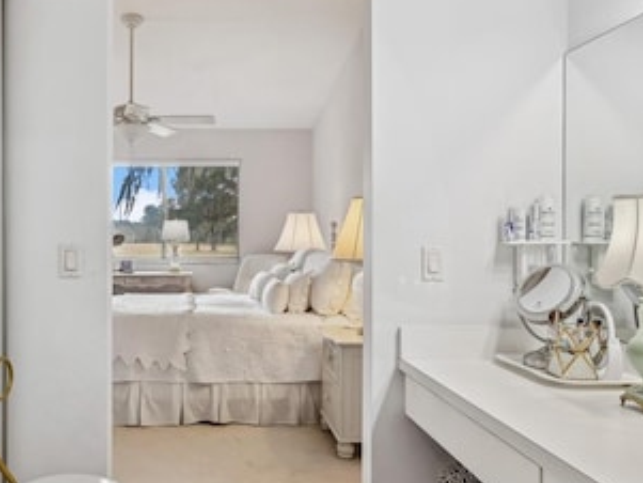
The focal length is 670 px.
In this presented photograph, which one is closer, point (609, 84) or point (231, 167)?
point (609, 84)

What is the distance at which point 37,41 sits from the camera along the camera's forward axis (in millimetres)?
2167

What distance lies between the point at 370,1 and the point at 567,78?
2.40ft

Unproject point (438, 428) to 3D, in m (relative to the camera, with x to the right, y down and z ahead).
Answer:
(0.34, 0.56, 2.14)

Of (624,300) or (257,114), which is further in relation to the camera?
(257,114)

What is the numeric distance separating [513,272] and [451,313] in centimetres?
26

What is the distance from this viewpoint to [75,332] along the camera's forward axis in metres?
2.22

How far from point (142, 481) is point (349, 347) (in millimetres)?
1276

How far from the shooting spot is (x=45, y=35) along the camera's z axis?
217cm

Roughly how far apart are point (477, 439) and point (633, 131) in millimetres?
1052

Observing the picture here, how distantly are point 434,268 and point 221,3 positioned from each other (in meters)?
2.63

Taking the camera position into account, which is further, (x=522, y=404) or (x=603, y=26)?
(x=603, y=26)

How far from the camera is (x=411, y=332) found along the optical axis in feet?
7.91

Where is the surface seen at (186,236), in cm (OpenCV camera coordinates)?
(-154, -6, 742)

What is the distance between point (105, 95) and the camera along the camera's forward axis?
7.30 feet

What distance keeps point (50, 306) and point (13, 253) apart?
0.22 meters

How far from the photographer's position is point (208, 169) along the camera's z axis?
751 centimetres

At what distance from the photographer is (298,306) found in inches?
182

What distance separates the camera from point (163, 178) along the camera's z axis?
7.47 m

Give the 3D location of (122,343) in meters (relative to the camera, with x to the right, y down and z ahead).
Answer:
(-1.24, 0.63, 4.04)

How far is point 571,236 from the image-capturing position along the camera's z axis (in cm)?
250

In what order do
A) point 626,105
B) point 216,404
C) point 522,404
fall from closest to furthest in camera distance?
point 522,404 < point 626,105 < point 216,404

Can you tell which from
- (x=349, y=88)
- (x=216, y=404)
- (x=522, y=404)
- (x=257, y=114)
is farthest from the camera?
(x=257, y=114)
